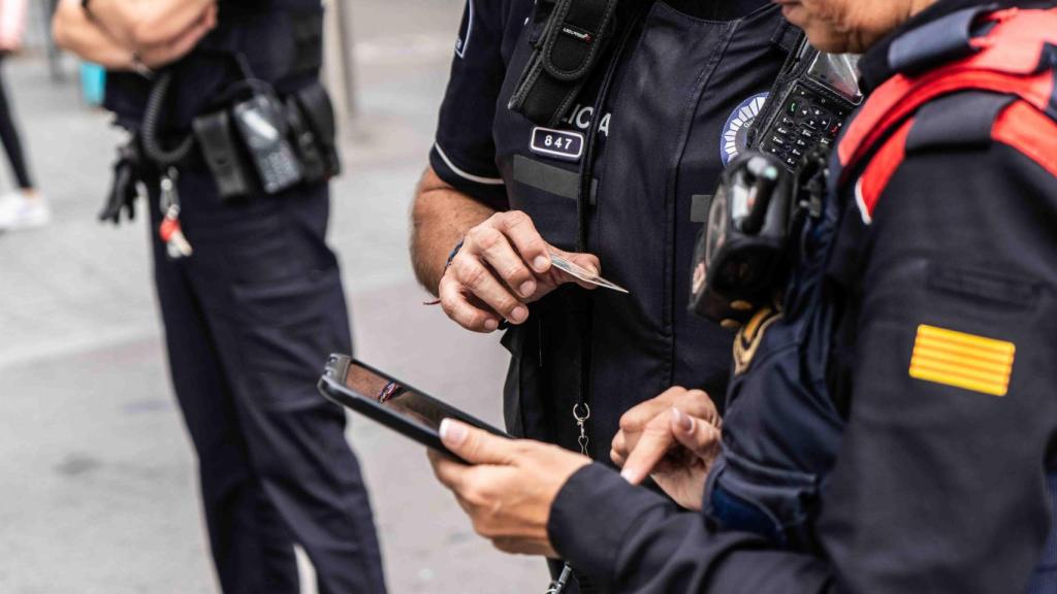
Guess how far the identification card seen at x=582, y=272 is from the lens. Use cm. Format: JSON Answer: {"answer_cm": 151.9}
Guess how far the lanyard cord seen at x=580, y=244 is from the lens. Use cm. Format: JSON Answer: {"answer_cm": 159.0}
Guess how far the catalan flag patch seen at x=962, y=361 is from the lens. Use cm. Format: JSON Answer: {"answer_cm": 114.3}
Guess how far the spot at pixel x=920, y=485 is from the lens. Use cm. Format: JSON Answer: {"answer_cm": 115.6}
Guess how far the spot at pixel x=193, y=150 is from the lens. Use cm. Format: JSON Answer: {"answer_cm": 233.7}
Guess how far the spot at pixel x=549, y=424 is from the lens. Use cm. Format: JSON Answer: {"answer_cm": 168.6}
